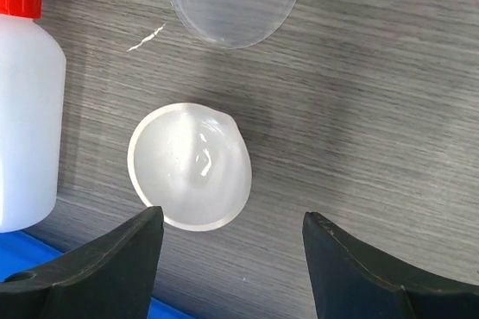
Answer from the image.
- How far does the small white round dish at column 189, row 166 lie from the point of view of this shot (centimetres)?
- 17.3 cm
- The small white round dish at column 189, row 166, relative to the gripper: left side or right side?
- Left
